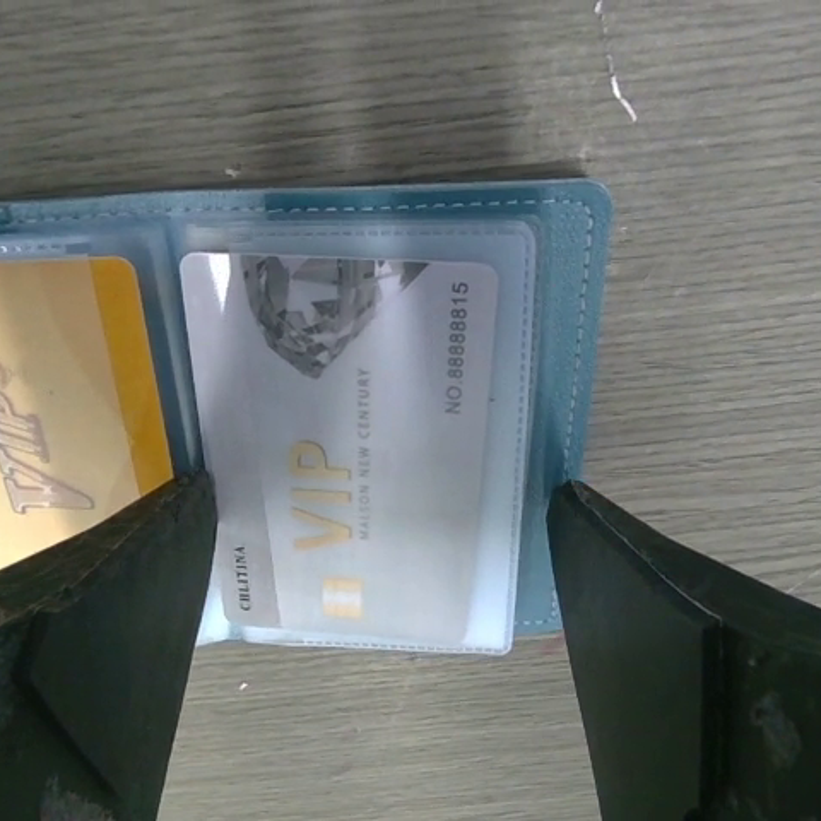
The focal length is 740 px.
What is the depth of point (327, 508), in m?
0.146
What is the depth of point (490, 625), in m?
0.160
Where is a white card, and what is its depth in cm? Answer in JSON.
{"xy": [339, 342], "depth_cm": 12.9}
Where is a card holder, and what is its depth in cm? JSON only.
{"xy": [368, 248], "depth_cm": 12.1}
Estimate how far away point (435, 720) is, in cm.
19.9
